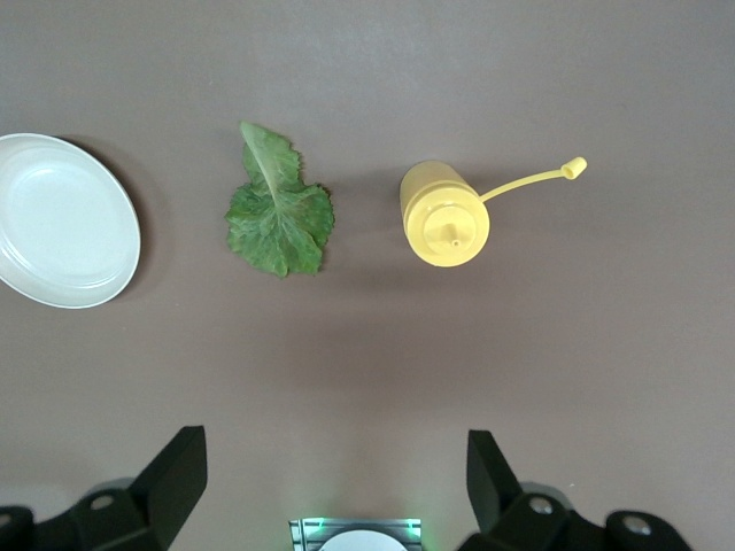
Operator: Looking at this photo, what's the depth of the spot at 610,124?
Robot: Around 44.7 cm.
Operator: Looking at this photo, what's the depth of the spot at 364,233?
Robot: Around 50.2 cm.
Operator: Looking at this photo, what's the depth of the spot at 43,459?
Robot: Around 64.5 cm.
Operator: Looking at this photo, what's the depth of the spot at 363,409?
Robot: Around 58.7 cm.
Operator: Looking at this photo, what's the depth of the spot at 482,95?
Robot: Around 44.4 cm.
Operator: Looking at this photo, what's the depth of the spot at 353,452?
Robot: Around 61.4 cm.
